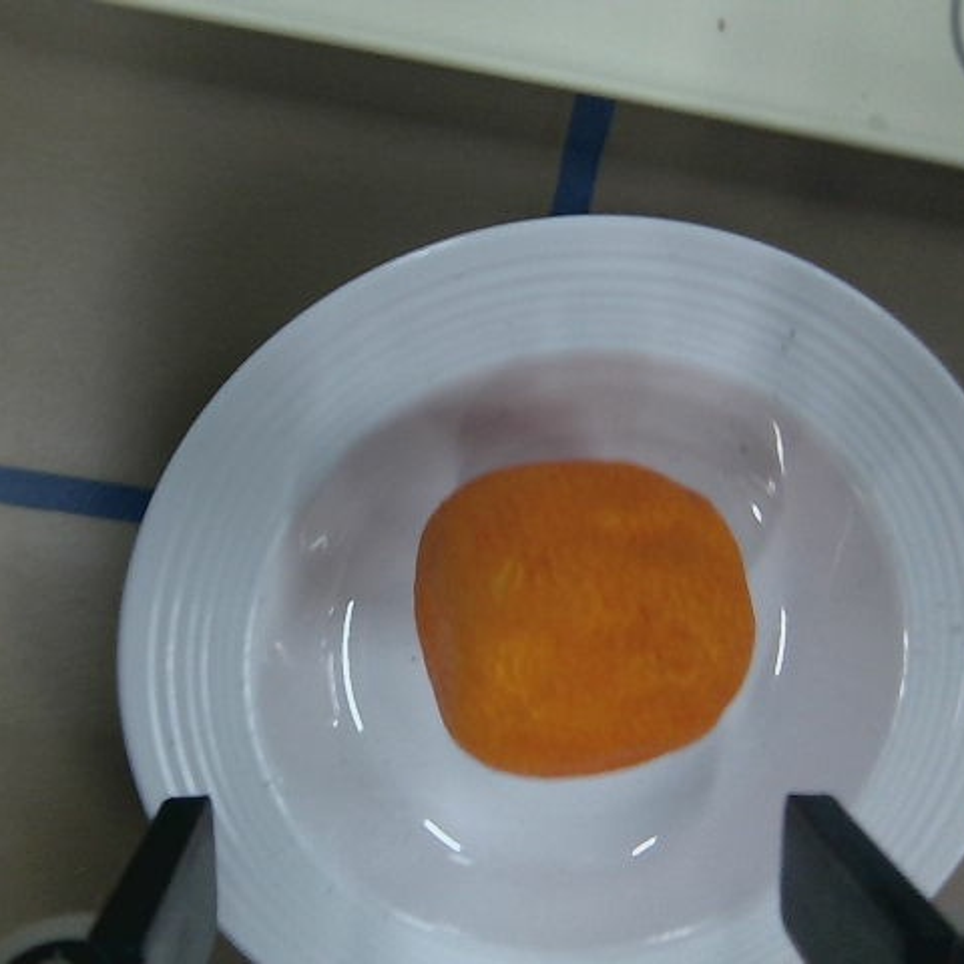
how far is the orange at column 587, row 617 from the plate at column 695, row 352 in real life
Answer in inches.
2.8 inches.
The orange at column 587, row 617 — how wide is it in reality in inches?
2.7 inches.
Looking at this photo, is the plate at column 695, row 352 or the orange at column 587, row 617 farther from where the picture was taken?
The plate.
